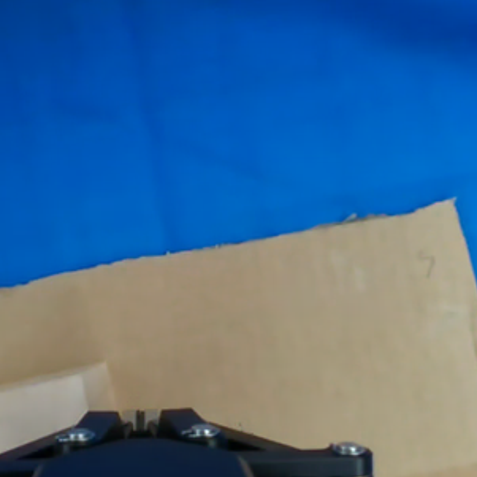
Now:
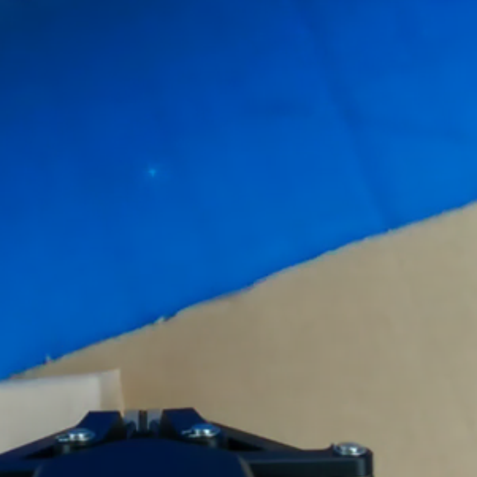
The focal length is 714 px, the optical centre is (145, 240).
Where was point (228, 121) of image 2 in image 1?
[36, 118]
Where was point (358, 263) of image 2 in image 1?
[129, 280]
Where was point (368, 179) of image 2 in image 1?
[156, 200]
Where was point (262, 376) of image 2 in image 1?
[16, 372]
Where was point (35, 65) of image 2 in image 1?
out of view
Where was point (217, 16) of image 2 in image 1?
[45, 12]
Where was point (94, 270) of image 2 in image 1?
out of view
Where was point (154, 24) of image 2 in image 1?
out of view
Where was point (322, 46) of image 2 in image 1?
[139, 60]
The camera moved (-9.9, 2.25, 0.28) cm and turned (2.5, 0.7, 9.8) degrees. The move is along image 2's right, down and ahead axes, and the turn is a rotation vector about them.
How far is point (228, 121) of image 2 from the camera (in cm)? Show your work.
In image 1: (36, 118)
Lens distortion: small
Corrected for the turn = (36, 118) rotated by (-2.5, -0.7, -9.8) degrees = (11, 170)
Shift in x = 11 − 228 = -217 px
Pixels from centre = 11 − 145 = -134 px
Depth = (focal length × move right − pixels from centre × move ahead) ÷ shift = (714 × (-9.9) − (-134) × 0.28) ÷ (-217) = (-7068.6 − (-37.52)) ÷ (-217) = -7031.08 ÷ (-217) = 32.4 cm
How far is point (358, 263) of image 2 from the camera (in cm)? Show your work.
In image 1: (129, 280)
Lens distortion: small
Corrected for the turn = (129, 280) rotated by (-2.5, -0.7, -9.8) degrees = (130, 314)
Shift in x = 130 − 358 = -228 px
Pixels from centre = 130 − 145 = -15 px
Depth = (focal length × move right − pixels from centre × move ahead) ÷ shift = (714 × (-9.9) − (-15) × 0.28) ÷ (-228) = (-7068.6 − (-4.2)) ÷ (-228) = -7064.4 ÷ (-228) = 31.0 cm
